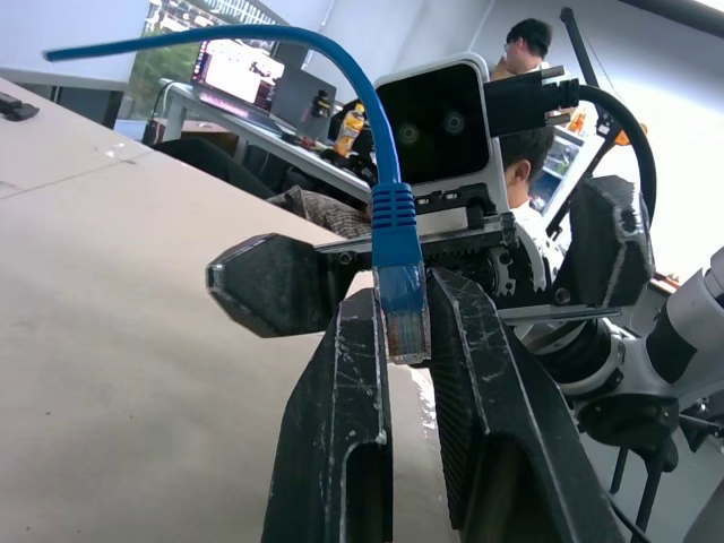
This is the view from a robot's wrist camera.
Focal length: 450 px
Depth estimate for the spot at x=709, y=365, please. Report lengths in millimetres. 263
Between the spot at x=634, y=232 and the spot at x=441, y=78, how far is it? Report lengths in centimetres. 9.2
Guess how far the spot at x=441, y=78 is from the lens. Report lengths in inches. 6.2
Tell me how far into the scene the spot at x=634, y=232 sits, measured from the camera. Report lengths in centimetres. 9.5
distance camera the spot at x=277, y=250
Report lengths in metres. 0.132
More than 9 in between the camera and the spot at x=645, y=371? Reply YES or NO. YES
